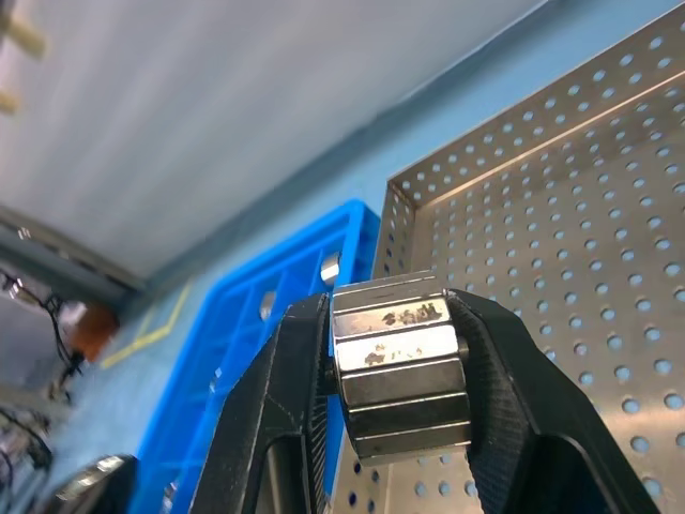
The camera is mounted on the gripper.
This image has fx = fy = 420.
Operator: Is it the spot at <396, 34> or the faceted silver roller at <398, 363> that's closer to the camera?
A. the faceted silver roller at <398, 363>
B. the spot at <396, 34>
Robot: A. the faceted silver roller at <398, 363>
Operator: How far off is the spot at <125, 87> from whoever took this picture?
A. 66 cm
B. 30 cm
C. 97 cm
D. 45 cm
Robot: A. 66 cm
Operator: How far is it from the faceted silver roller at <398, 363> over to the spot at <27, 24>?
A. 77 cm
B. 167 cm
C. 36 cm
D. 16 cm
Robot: A. 77 cm
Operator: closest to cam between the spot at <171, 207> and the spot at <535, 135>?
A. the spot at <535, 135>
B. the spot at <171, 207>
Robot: A. the spot at <535, 135>
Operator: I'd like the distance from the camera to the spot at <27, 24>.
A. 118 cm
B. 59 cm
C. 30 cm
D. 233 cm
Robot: B. 59 cm
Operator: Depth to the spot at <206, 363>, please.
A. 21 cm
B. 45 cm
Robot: B. 45 cm
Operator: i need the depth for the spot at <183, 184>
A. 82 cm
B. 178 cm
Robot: A. 82 cm
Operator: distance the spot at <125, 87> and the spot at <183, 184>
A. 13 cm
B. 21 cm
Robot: B. 21 cm
